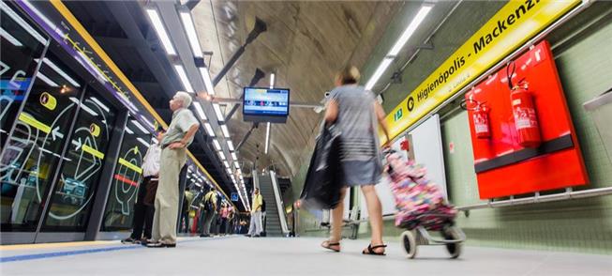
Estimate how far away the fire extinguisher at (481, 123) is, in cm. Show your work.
Edges: (478, 103), (483, 138)
Physical size ≈ 37.7 cm
Apparent size = √((483 - 478)² + (138 - 103)²) = 35 px
Focal length ≈ 320 px
Distance from the camera = focal length × physical size / apparent size = 320 × 37.7 / 35 = 344.7 cm
